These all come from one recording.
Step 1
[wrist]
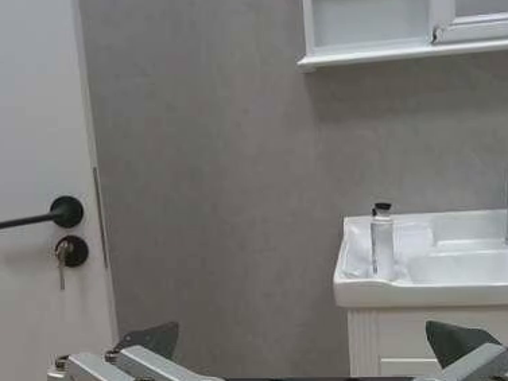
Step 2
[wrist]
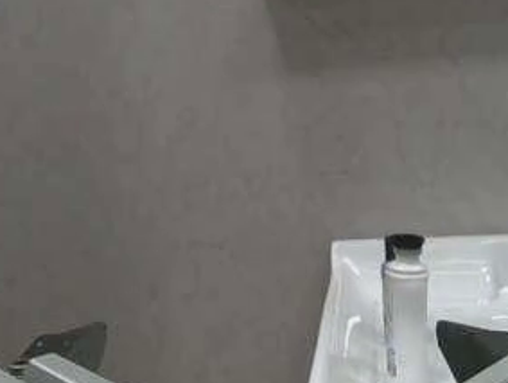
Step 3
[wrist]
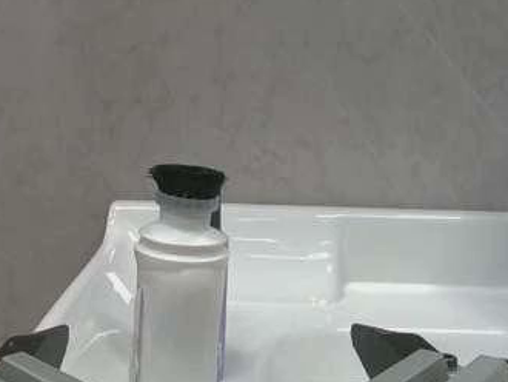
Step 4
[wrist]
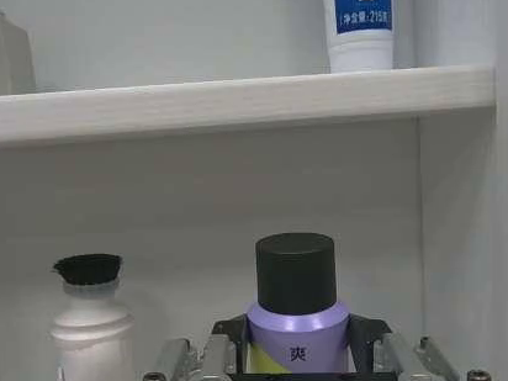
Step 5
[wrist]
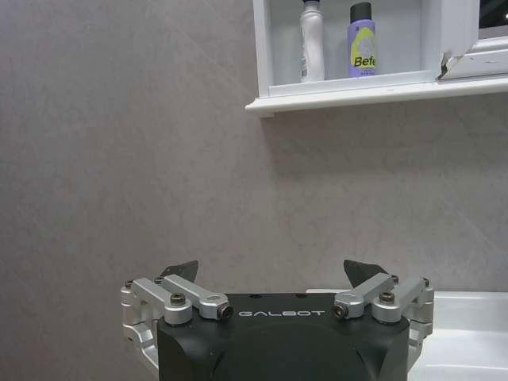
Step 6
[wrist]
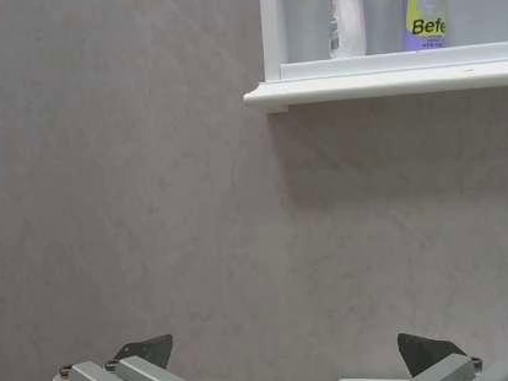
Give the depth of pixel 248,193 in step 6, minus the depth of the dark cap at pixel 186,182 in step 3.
0.40 meters

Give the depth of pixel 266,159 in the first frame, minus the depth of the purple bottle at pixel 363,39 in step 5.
0.86 meters

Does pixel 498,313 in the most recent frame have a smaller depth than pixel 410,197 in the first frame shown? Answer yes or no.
yes

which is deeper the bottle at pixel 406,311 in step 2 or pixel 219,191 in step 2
pixel 219,191 in step 2

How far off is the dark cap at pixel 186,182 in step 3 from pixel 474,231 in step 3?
0.41 meters

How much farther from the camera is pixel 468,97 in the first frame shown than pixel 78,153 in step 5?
0.52 meters

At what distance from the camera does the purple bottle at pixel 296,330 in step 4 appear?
0.20 meters

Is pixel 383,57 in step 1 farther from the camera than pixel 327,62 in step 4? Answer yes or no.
yes

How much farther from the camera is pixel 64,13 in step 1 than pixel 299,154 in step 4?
0.56 meters

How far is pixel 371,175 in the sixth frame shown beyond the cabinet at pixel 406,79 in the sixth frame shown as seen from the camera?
0.14 meters

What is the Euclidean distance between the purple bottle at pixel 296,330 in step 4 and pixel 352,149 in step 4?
0.13 meters

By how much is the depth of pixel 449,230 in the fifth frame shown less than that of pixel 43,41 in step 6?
0.10 meters

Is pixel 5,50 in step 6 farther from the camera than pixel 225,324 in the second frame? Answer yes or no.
no

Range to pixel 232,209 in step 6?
0.67 meters

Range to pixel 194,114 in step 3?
0.59 meters

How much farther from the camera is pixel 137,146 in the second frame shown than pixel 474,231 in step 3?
0.45 meters

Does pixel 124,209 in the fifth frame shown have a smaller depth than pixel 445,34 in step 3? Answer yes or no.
no

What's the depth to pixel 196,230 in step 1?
1.44 meters

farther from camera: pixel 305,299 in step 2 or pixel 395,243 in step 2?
pixel 305,299 in step 2

